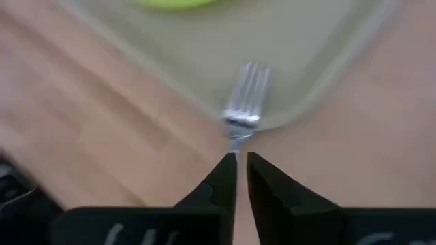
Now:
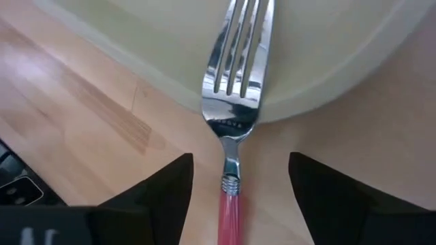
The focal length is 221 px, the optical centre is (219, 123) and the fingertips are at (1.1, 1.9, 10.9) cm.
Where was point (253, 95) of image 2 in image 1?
[257, 115]
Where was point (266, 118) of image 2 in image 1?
[261, 127]
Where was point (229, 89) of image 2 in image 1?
[244, 110]
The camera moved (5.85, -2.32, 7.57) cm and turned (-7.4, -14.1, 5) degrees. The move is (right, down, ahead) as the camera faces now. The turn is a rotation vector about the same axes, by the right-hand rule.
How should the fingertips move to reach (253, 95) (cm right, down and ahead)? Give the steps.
Match in image 1: (257, 115)
Lens distortion: small
Corrected for the turn = (257, 115) rotated by (7.4, 14.1, -5) degrees = (316, 78)
Shift in x = 316 - 253 = 63 px
Pixels from centre = 316 - 219 = 97 px
Depth = (focal length * move right - pixels from centre * move ahead) / shift = (221 * 5.85 - 97 * 7.57) / 63 = (1292.85 - 734.29) / 63 = 558.56 / 63 = 8.9 cm
Right of the camera = (x - centre x) * depth / focal length = (253 - 219) * 8.9 / 221 = 1.4 cm
Down from the camera = (y - centre y) * depth / focal length = (95 - 123) * 8.9 / 221 = -1.1 cm
Offset = (right, down, depth) - fingertips = (1.4, -1.1, 8.9) - (1.1, 1.9, 10.9) = (0.3, -3.0, -2.0) cm
Would the fingertips close on that exact spot? no
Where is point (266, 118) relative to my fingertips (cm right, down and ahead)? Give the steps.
Match in image 1: (261, 127)
Lens distortion: small
Corrected for the turn = (261, 127) rotated by (7.4, 14.1, -5) degrees = (321, 91)
Shift in x = 321 - 266 = 55 px
Pixels from centre = 321 - 219 = 102 px
Depth = (focal length * move right - pixels from centre * move ahead) / shift = (221 * 5.85 - 102 * 7.57) / 55 = (1292.85 - 772.14) / 55 = 520.71 / 55 = 9.5 cm
Right of the camera = (x - centre x) * depth / focal length = (266 - 219) * 9.5 / 221 = 2.0 cm
Down from the camera = (y - centre y) * depth / focal length = (118 - 123) * 9.5 / 221 = -0.2 cm
Offset = (right, down, depth) - fingertips = (2.0, -0.2, 9.5) - (1.1, 1.9, 10.9) = (0.9, -2.1, -1.4) cm
Would the fingertips close on that exact spot? no
